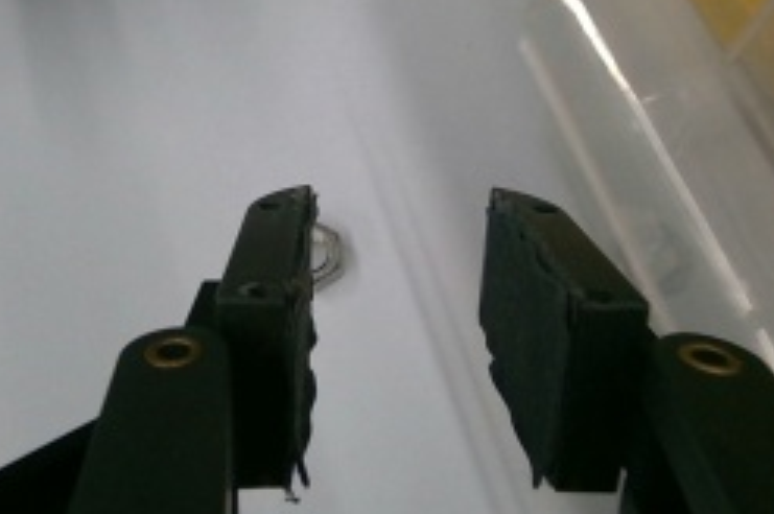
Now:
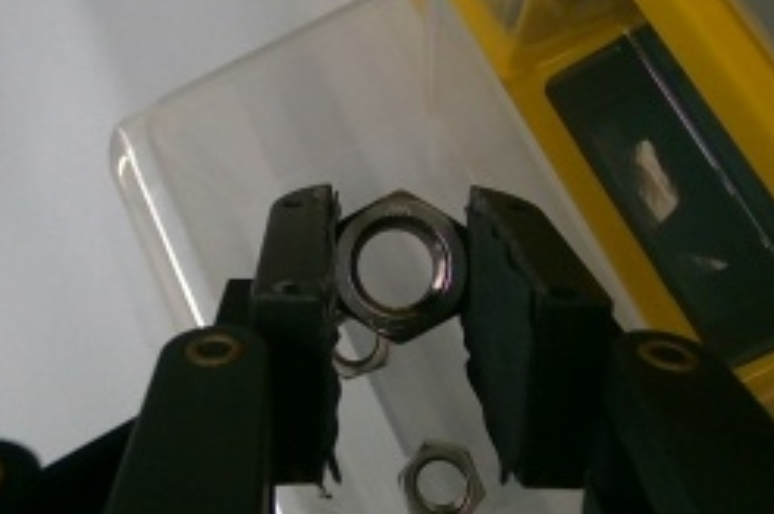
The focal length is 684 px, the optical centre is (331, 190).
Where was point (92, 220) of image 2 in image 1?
[349, 139]
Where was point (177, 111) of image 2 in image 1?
out of view
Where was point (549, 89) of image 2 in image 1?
out of view
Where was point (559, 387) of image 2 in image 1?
on the gripper
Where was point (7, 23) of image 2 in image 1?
out of view
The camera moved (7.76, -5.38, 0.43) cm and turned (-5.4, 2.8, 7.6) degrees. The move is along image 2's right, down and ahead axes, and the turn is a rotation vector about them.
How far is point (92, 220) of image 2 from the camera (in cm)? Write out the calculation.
In image 1: (349, 139)
Lens distortion: small
With the camera's turn undone = (349, 139) rotated by (5.4, -2.8, -7.6) degrees = (304, 74)
Disparity in x = 304 - 92 = 212 px
Pixels from centre = 304 - 331 = -27 px
Depth = (focal length * move right - pixels from centre * move ahead) / disparity = (684 * 7.76 - (-27) * 0.43) / 212 = (5307.84 - (-11.61)) / 212 = 5319.45 / 212 = 25.1 cm
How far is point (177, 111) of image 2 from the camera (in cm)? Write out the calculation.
In image 1: out of view, so can't triangulate
Estimated depth ~ 14.4 cm
